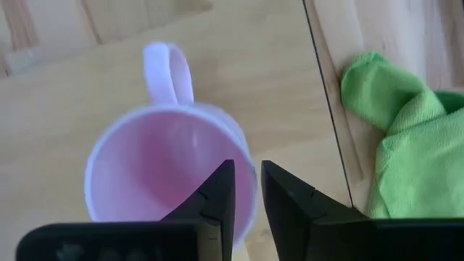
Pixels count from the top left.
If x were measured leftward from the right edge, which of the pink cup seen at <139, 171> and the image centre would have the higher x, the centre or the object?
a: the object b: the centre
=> a
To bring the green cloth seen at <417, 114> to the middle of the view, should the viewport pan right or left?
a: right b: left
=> a
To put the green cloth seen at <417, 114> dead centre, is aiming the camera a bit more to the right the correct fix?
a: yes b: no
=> a
